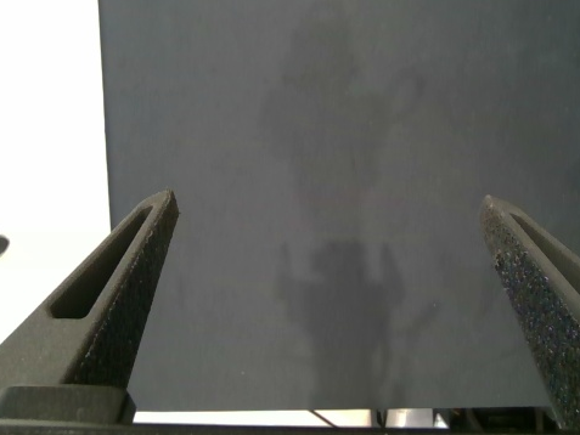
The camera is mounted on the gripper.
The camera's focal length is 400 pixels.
1. Depth reading at the point at (262, 210)? Answer in cm. Answer in a sentence.
In this image, the depth of the point at (262, 210) is roughly 44.2 centimetres.
2. Depth reading at the point at (421, 108)? Answer in cm. Answer in a sentence.
In this image, the depth of the point at (421, 108) is roughly 42.3 centimetres.
3. Depth reading at the point at (451, 270)? Answer in cm. Answer in a sentence.
In this image, the depth of the point at (451, 270) is roughly 41.6 centimetres.
4. Depth reading at the point at (405, 253)? Answer in cm. Answer in a sentence.
In this image, the depth of the point at (405, 253) is roughly 42.2 centimetres.
5. Depth reading at the point at (119, 231)? Answer in cm. Answer in a sentence.
In this image, the depth of the point at (119, 231) is roughly 10.1 centimetres.
